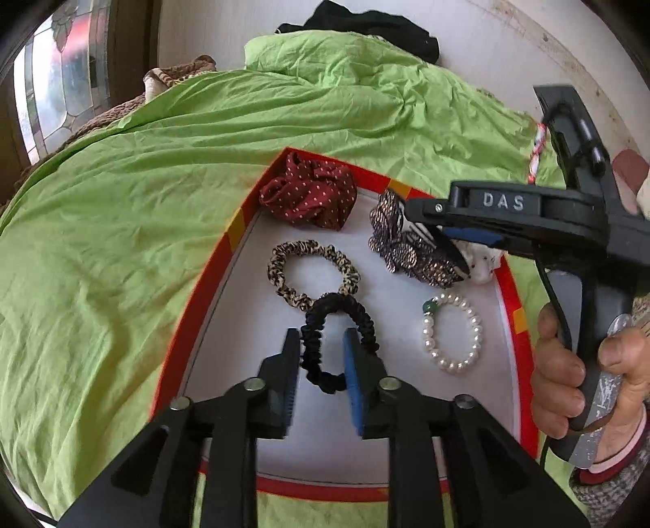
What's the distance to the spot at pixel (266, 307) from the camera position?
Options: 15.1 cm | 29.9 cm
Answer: 15.1 cm
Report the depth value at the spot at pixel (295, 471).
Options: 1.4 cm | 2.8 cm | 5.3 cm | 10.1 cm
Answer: 10.1 cm
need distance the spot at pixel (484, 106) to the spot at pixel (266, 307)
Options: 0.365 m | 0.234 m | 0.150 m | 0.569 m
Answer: 0.569 m
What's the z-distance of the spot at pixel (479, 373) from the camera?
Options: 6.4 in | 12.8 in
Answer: 6.4 in
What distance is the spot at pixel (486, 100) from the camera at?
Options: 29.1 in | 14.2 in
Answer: 14.2 in
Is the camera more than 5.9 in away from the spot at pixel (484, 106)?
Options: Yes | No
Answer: Yes
